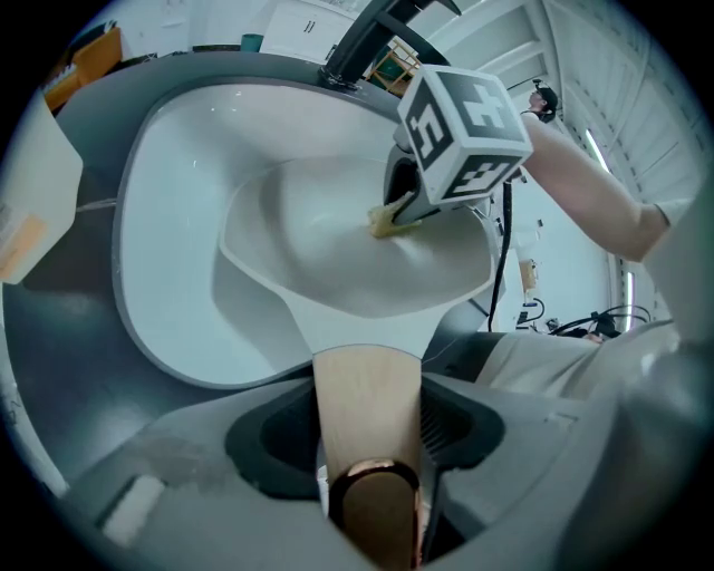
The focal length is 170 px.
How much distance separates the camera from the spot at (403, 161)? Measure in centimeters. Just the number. 16.0
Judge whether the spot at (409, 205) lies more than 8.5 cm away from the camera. Yes
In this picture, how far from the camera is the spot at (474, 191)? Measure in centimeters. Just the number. 11.2
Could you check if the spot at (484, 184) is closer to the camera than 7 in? Yes
